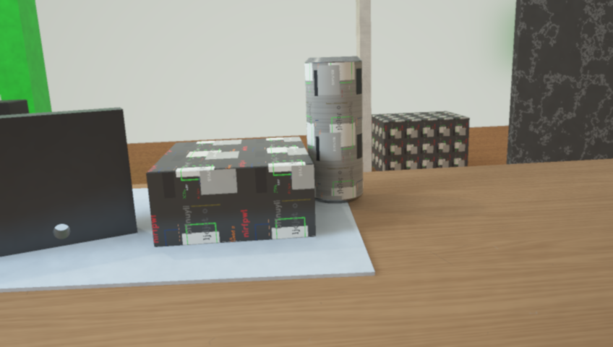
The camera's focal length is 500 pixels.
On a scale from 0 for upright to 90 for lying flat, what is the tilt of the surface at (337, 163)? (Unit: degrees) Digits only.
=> 0
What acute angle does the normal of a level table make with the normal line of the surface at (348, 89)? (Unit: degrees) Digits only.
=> 90
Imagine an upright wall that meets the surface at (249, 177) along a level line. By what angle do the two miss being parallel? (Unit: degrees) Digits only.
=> 0
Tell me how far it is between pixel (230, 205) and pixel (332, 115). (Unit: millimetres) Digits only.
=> 133
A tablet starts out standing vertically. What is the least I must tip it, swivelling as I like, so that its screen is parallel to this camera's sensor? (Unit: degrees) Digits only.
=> 13
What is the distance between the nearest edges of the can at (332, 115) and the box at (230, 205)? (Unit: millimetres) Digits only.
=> 5
